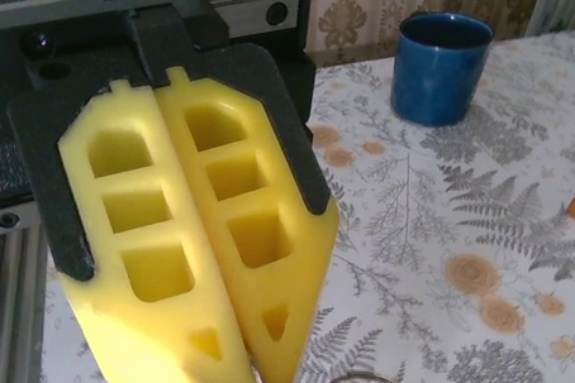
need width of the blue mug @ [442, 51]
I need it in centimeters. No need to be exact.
~8 centimeters.
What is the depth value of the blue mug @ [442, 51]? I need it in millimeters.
~448 millimeters.
